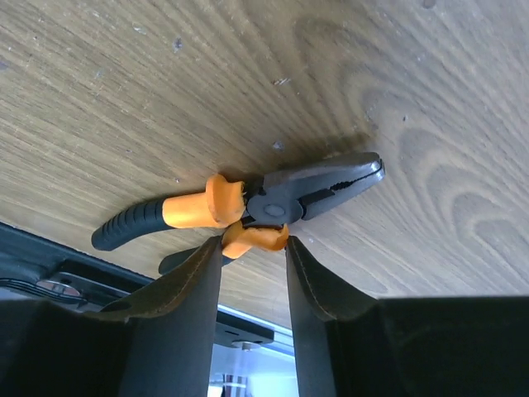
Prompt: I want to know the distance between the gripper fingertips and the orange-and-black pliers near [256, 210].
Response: 3.0cm in a straight line.

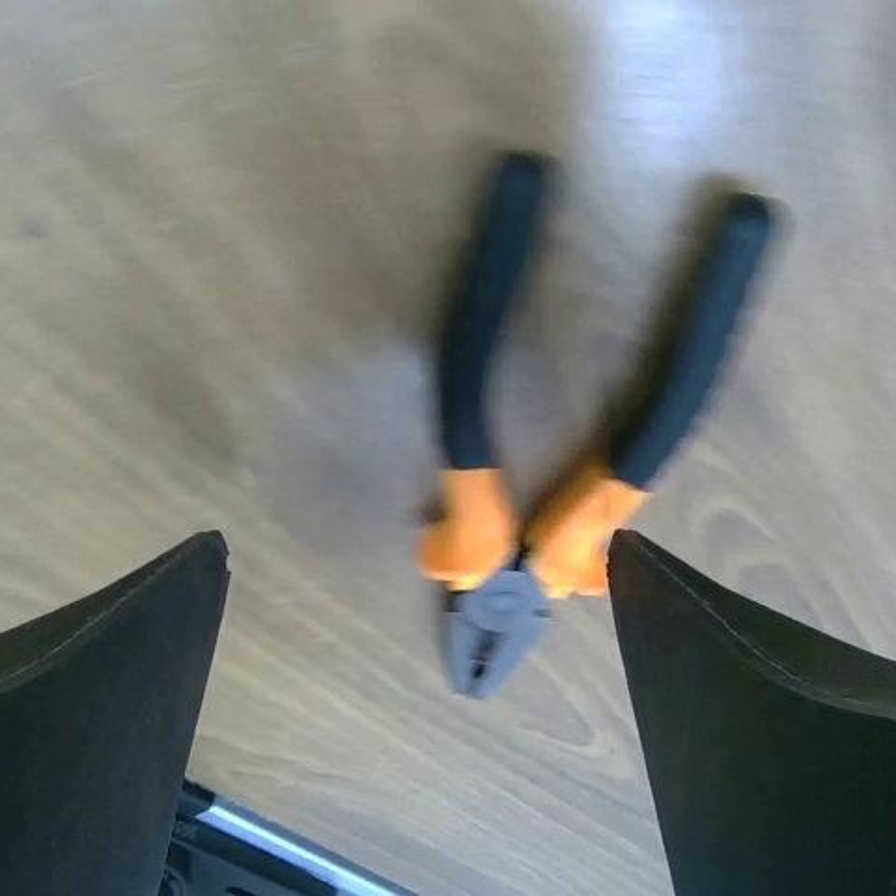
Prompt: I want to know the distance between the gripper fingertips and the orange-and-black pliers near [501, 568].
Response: 2.8cm in a straight line.

